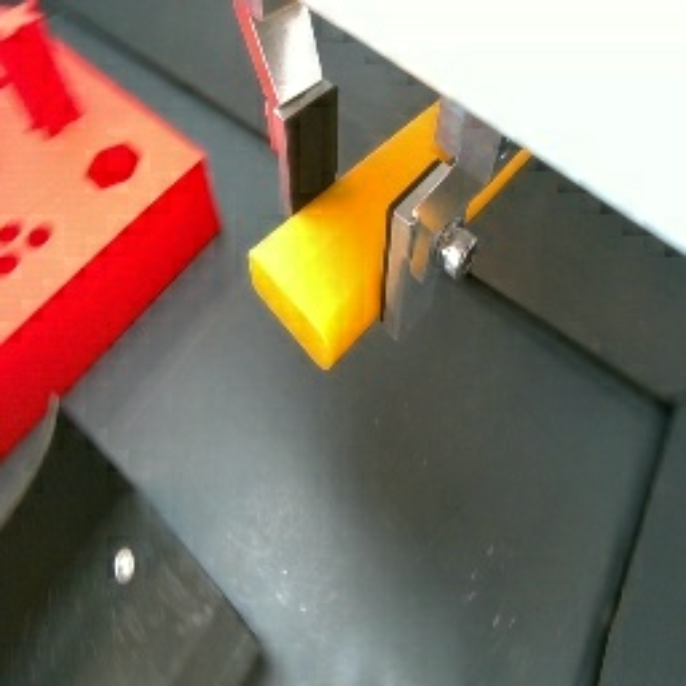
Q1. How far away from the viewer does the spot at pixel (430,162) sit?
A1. That's 15.7 centimeters.

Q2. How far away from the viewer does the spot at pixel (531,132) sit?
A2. That's 6.0 centimeters.

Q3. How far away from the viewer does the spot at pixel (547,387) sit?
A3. That's 24.8 centimeters.

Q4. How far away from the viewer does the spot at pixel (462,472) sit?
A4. That's 22.8 centimeters.

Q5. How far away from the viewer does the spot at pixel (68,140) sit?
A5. That's 28.5 centimeters.

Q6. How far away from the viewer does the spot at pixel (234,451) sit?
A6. That's 23.8 centimeters.

